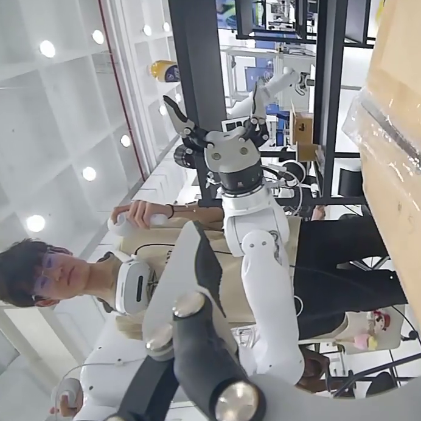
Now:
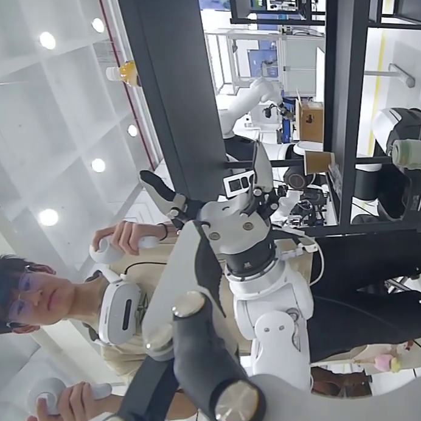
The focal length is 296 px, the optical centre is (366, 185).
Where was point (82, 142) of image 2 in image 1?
[74, 150]
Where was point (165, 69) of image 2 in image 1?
[196, 67]
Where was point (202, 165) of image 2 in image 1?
hidden
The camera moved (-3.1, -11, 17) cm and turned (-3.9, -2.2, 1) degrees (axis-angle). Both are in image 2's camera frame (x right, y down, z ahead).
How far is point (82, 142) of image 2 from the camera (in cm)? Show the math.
In image 1: (74, 150)
Lens distortion: too large to triangulate
Depth ≈ 389.6 cm
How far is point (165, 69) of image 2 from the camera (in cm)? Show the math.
In image 1: (196, 67)
Lens distortion: too large to triangulate
Depth ≈ 45.3 cm
